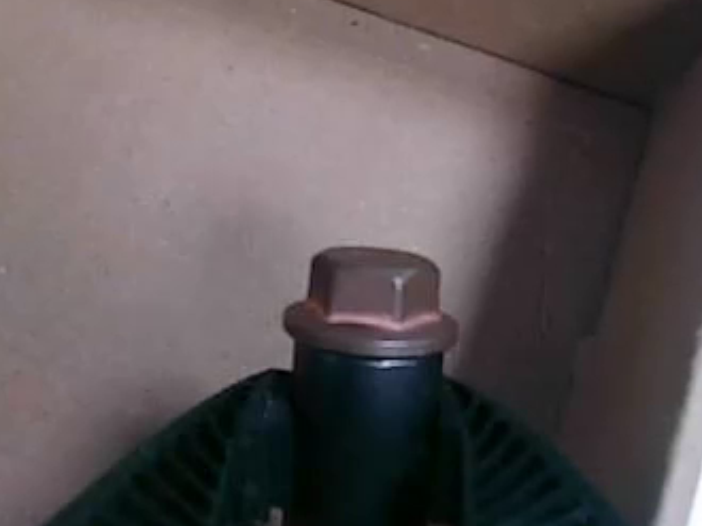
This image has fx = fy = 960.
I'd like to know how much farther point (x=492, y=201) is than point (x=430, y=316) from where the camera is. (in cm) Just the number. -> 5.5
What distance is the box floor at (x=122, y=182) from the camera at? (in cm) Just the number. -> 18.2
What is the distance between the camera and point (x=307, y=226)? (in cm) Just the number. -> 17.9
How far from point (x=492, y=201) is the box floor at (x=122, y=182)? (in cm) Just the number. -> 7.0
